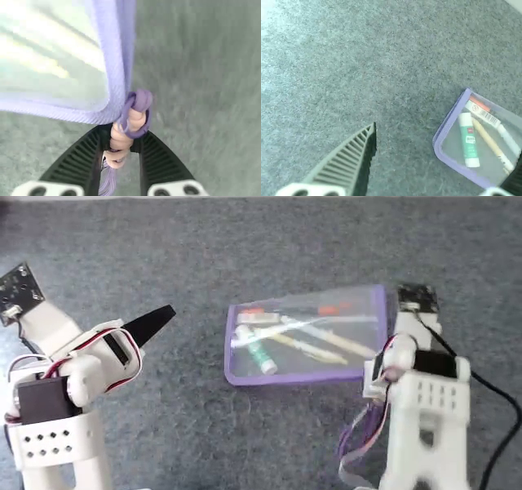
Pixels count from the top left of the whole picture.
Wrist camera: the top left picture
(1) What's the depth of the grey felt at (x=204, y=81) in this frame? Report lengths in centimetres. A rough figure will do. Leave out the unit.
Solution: 18
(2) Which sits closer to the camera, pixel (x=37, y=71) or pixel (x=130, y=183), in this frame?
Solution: pixel (x=37, y=71)
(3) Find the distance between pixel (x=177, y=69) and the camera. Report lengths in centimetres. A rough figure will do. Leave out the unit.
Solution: 17
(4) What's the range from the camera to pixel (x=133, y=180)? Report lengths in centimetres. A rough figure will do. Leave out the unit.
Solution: 20
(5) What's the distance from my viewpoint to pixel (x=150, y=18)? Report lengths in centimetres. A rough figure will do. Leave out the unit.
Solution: 16
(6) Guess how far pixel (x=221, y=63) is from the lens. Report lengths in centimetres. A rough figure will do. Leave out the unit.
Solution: 17
